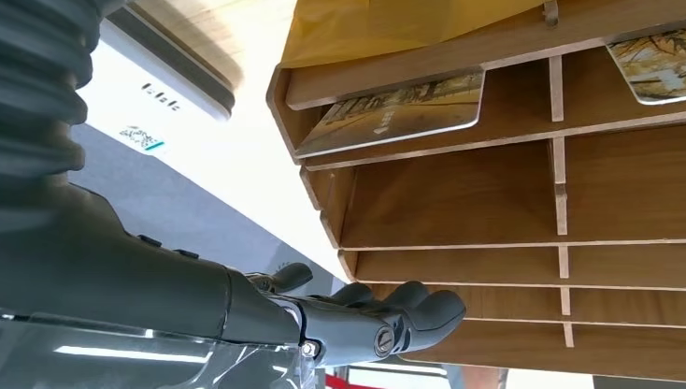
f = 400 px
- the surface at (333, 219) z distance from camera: 198 mm
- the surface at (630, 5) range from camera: 110 mm
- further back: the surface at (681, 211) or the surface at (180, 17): the surface at (180, 17)
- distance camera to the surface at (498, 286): 200 mm
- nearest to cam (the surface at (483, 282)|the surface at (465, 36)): the surface at (465, 36)
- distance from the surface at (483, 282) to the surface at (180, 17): 207 mm
